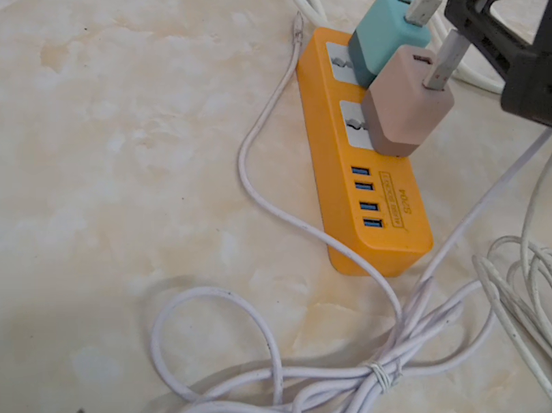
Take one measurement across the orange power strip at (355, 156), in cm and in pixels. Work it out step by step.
True size ~ 15.9 cm
Edge pixels: (317, 29), (391, 276)
Size in the image = sqrt((391 - 317)**2 + (276 - 29)**2) = 258 px
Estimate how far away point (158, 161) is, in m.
0.253
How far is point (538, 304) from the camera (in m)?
0.281
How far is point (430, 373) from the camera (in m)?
0.242
